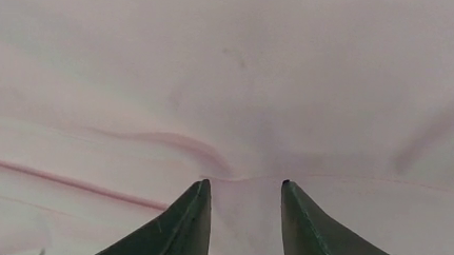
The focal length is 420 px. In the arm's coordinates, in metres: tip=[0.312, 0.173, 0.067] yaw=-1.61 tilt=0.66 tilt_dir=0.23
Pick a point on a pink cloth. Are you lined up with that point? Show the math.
Pink cloth: pixel (96, 64)
Going straight down, the gripper lands at: (269, 151)
Error right in the image ≈ -0.088 m
Error up in the image ≈ 0.042 m
Image right, in the arm's axes = (cos(yaw), sin(yaw)) = (cos(-1.61), sin(-1.61)) = (-0.039, -0.999)
Image up, in the arm's axes = (-sin(yaw), cos(yaw)) = (0.999, -0.039)
Move = error right * image right + error up * image up = -0.088 * (-0.039, -0.999) + 0.042 * (0.999, -0.039) = (0.045, 0.086) m
Goal = tip + move = (0.312, 0.173) + (0.045, 0.086) = (0.357, 0.259) m
Length of the move = sqrt(0.045^2 + 0.086^2) = 0.097 m
Lined up (within 0.02 m)? 0.097 >= 0.02, so no
